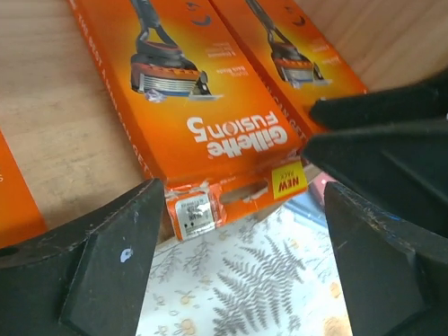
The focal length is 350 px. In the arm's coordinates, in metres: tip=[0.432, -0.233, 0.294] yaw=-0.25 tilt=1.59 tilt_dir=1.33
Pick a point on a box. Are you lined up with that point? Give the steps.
Box: at (3, 215)
Spot straight below the gripper: (199, 235)
Offset right in the image ≈ -0.083 m
Offset up in the image ≈ -0.018 m, ignoring height (the point only appears above the landing spot because of the viewpoint)
Image right, in the arm's axes = (cos(yaw), sin(yaw)) = (cos(-0.25), sin(-0.25)) = (0.969, -0.247)
Image up, in the arm's axes = (-sin(yaw), cos(yaw)) = (0.247, 0.969)
Move = offset right · image right + offset up · image up = -0.083 · (0.969, -0.247) + (-0.018) · (0.247, 0.969) = (-0.085, 0.003) m
Goal = tip + move = (0.432, -0.233) + (-0.085, 0.003) = (0.347, -0.230) m
Distance to move = √((-0.085)² + 0.003²) = 0.085 m
Lined up (within 0.02 m)? 0.085 ≥ 0.02, so no
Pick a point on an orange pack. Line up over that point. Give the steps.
Orange pack: at (208, 132)
Spot straight below the gripper: (199, 235)
Offset right in the image ≈ -0.007 m, ignoring height (the point only appears right of the landing spot because of the viewpoint)
Offset up in the image ≈ 0.056 m
Image right, in the arm's axes = (cos(yaw), sin(yaw)) = (cos(-0.25), sin(-0.25)) = (0.969, -0.247)
Image up, in the arm's axes = (-sin(yaw), cos(yaw)) = (0.247, 0.969)
Move = offset right · image right + offset up · image up = -0.007 · (0.969, -0.247) + 0.056 · (0.247, 0.969) = (0.007, 0.056) m
Goal = tip + move = (0.432, -0.233) + (0.007, 0.056) = (0.439, -0.177) m
Distance to move = √(0.007² + 0.056²) = 0.056 m
Lined up already (within 0.02 m)? 0.056 ≥ 0.02, so no
